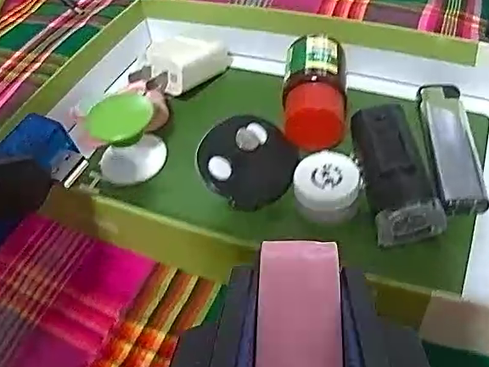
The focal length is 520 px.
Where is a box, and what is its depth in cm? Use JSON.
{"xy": [480, 316], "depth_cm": 15.1}
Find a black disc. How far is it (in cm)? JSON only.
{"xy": [254, 174], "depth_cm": 22.0}
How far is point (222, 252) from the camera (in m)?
0.178
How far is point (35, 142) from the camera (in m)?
0.157
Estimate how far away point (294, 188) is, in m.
0.210
